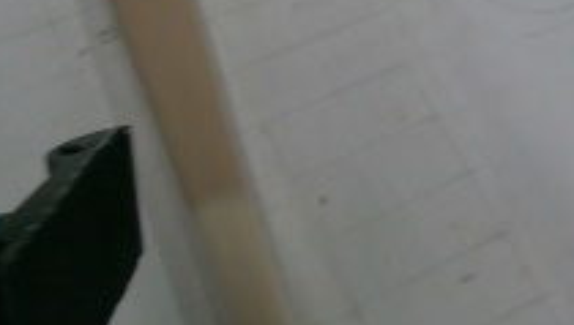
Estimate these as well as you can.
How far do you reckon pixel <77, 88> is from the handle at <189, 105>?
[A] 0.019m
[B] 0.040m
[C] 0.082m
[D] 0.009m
[B]
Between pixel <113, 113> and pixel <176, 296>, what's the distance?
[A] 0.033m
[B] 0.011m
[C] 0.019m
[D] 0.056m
[D]
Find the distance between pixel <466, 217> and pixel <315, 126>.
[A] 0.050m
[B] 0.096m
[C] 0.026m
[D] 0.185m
[A]
